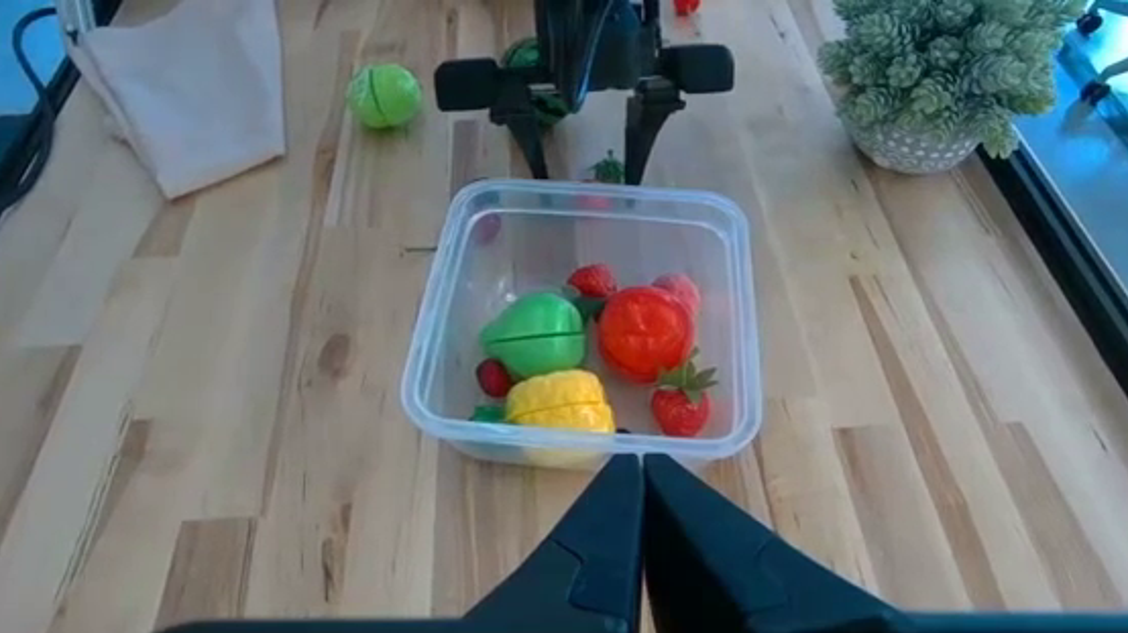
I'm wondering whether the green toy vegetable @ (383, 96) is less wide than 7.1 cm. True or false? true
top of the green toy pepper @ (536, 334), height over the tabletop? 4.9 cm
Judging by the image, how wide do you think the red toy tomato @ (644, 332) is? 5.3 cm
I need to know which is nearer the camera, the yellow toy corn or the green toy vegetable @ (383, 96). the yellow toy corn
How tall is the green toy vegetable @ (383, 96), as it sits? 3.9 cm
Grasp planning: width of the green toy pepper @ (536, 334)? 5.4 cm
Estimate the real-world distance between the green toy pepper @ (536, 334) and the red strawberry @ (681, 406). 8.7 cm
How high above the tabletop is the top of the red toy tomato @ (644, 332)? 4.4 cm
